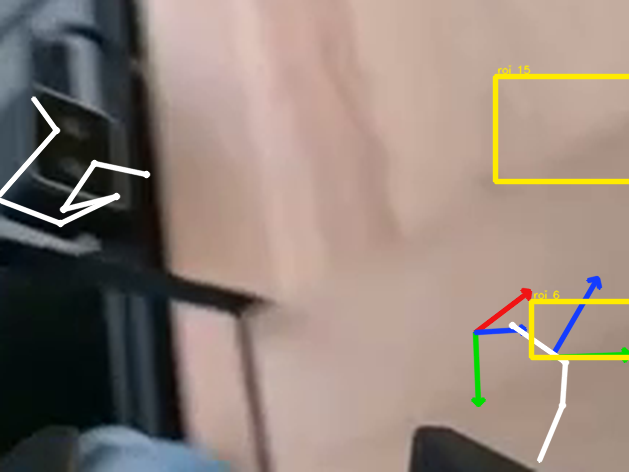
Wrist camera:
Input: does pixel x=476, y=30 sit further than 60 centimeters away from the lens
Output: No.
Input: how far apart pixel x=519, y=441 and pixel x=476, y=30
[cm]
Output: About 14.0 centimeters.
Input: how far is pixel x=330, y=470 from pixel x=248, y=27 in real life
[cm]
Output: About 19.3 centimeters.
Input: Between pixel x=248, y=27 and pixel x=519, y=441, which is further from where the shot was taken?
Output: Pixel x=248, y=27.
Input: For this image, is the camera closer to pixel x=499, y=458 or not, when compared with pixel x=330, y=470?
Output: Yes.
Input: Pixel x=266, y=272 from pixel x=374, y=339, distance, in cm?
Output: About 9.7 centimeters.
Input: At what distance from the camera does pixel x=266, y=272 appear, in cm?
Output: About 31.9 centimeters.
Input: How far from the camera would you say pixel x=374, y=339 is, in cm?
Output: About 22.7 centimeters.
